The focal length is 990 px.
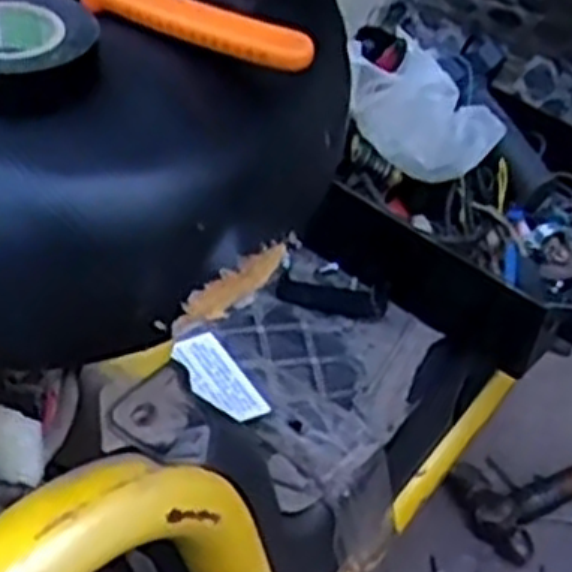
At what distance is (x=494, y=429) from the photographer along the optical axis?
1.091 m

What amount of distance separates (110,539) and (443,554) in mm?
663

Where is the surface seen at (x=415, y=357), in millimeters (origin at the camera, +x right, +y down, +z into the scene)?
(95, 52, 725)

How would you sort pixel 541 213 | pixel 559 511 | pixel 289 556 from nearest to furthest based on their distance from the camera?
pixel 289 556, pixel 541 213, pixel 559 511

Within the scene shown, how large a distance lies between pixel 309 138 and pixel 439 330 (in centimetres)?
36.2

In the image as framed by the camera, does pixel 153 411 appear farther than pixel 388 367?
No

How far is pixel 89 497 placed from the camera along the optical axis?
16.11 inches

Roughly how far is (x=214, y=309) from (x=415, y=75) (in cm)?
40.1

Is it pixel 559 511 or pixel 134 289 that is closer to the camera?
pixel 134 289

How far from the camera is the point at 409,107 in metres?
0.707

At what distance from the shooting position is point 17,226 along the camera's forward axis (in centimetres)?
31.8

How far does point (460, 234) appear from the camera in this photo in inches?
29.54

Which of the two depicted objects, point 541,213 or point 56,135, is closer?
point 56,135

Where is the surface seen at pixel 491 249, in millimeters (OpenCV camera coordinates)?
(158, -28, 761)

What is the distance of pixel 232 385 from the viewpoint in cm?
68.5

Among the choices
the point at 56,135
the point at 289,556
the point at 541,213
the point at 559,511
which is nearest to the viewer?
the point at 56,135

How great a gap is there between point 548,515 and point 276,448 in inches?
19.29

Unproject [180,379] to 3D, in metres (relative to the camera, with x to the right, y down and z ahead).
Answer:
(-0.053, 0.047, 0.496)

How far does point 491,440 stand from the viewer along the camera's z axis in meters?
1.090

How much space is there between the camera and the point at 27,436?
404mm

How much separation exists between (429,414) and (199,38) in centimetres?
49.5

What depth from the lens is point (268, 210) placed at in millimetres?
371
